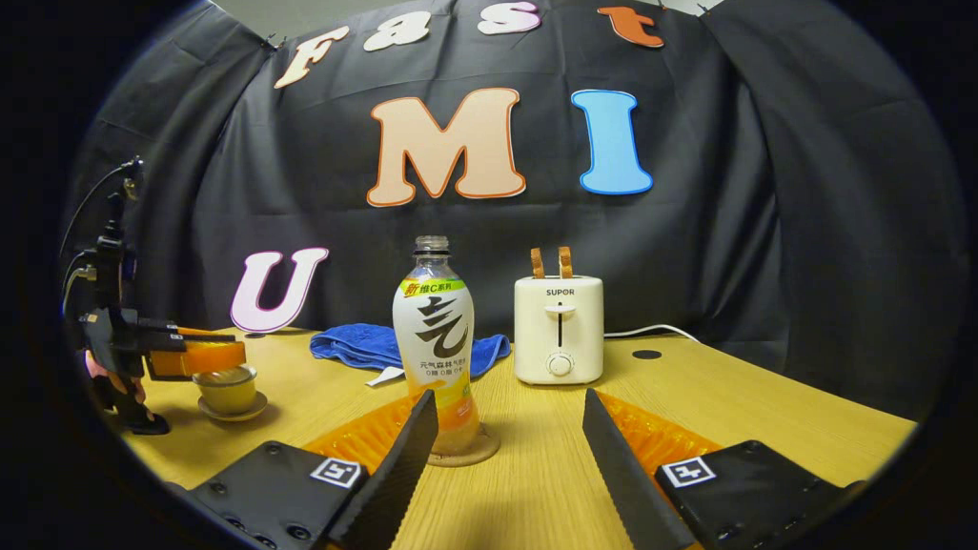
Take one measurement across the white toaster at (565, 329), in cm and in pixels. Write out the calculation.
Real size: about 13.0 cm
Edge pixels: (514, 329), (602, 329)
Size in the image = 602 - 514 = 88 px
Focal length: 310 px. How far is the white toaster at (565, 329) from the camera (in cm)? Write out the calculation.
Distance = focal length * real size / size in the image = 310 * 13.0 / 88 = 45.8 cm
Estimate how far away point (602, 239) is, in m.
0.686
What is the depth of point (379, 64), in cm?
68.5
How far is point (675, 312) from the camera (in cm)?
67.4
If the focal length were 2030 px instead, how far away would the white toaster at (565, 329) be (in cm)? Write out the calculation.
Distance = focal length * real size / size in the image = 2030 * 13.0 / 88 = 299.9 cm
